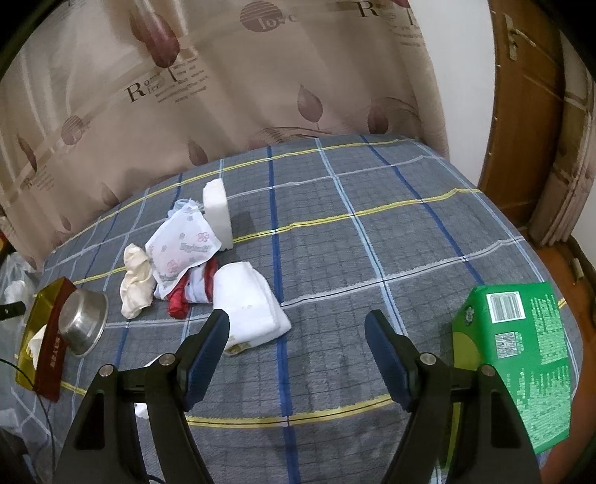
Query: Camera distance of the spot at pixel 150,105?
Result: 33.6 cm.
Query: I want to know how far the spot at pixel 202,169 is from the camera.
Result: 44.7 cm.
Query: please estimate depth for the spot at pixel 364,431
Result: 12.4 cm.
